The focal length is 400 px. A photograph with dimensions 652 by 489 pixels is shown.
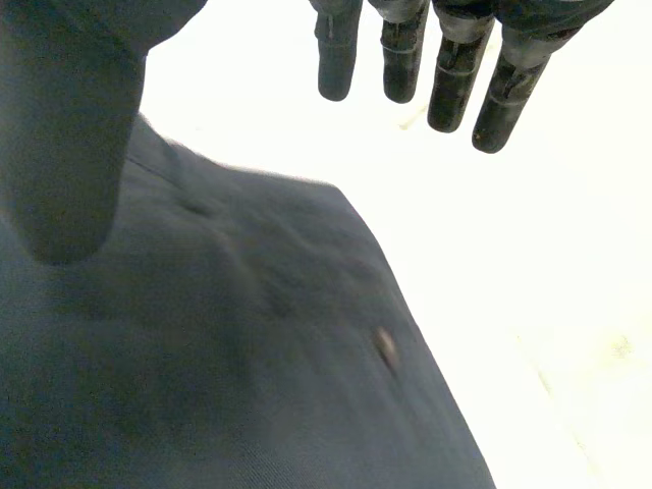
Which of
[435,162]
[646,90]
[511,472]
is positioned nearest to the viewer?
[511,472]

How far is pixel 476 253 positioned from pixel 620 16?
0.424 m

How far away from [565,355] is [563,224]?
0.188 m

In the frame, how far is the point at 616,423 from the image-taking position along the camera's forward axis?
18.92 inches

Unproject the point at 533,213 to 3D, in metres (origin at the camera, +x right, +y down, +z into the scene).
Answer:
(0.332, -0.044, 0.628)

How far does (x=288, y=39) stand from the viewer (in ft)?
2.259

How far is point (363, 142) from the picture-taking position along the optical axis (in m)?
0.673

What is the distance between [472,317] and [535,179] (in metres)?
0.264

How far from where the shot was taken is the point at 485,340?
52.6cm

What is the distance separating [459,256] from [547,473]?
0.316 m

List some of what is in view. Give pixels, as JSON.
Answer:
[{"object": "shorts", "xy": [256, 387]}]

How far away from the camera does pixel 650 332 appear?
1.581 ft

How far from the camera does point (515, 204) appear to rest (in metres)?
0.654

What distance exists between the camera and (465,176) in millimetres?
741

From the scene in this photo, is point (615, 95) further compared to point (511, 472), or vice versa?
point (615, 95)

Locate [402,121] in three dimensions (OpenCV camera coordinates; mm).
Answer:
(179, -266, 893)

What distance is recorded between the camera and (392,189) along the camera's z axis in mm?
636
